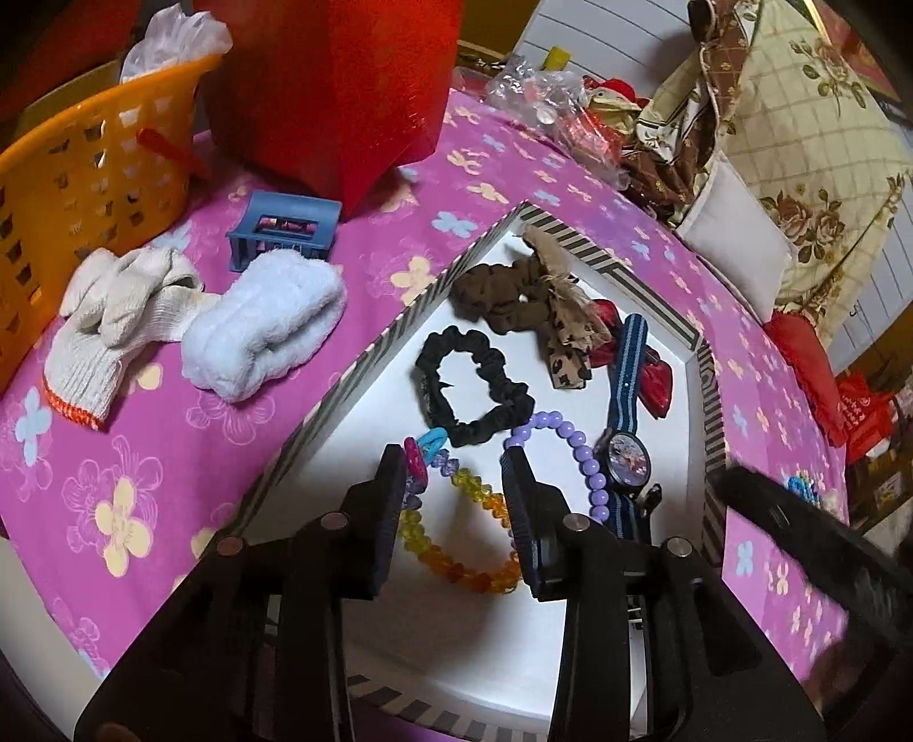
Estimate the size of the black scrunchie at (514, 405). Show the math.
Actual size ~ 6.2 cm
Opposite edges: (444, 329), (493, 435)
Size in pixels = sqrt((493 - 444)**2 + (435 - 329)**2) = 117 px
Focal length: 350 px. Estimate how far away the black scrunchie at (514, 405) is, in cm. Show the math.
Distance from the camera = focal length * actual size / size in pixels = 350 * 6.2 / 117 = 18.5 cm
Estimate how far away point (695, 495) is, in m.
0.19
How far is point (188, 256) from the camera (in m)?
0.16
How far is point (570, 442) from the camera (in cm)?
18.9
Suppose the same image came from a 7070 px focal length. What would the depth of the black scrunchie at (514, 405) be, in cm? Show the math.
Distance from the camera = focal length * actual size / size in pixels = 7070 * 6.2 / 117 = 374.6 cm
